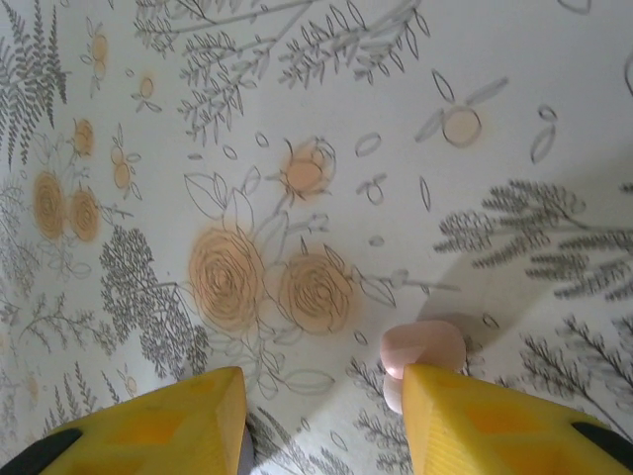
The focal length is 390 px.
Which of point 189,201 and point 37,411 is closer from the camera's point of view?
point 189,201

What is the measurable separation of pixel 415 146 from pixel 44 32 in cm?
22.3

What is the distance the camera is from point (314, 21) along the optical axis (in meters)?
0.12

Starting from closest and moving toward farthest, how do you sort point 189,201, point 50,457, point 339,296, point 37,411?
point 50,457 < point 339,296 < point 189,201 < point 37,411

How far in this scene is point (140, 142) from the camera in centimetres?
16.8

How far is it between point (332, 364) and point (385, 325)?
24 mm

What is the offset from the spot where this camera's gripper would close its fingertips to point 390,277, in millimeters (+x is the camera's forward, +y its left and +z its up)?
(16, -19, 24)

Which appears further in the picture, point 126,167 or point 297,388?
point 126,167

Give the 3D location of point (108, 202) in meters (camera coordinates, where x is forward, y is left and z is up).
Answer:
(0.187, 0.103, 0.017)

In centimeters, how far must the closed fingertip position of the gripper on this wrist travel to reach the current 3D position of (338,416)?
3.8

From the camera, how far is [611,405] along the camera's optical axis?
3.29 inches

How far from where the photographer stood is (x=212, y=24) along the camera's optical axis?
0.14 metres

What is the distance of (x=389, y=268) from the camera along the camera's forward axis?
0.360ft

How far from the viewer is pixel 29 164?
233mm

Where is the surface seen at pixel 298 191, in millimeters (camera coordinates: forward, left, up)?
(125, 7, 15)

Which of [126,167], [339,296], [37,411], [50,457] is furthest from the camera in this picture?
[37,411]

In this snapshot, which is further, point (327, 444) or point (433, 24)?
point (327, 444)

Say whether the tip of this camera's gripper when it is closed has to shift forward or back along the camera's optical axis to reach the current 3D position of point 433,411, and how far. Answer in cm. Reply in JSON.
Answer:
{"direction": "back", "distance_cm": 2.3}

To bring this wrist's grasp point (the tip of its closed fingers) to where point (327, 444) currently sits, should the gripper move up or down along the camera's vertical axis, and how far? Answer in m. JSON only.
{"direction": "down", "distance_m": 0.033}

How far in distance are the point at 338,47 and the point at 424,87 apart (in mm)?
30

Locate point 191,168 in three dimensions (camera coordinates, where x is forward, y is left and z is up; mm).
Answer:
(152, 50, 27)

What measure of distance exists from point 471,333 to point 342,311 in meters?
0.04

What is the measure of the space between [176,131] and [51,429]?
0.23 metres

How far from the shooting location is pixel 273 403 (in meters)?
0.14

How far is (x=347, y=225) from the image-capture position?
11.6 cm

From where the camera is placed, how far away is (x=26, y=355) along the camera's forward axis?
262mm

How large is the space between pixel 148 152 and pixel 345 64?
0.10 meters
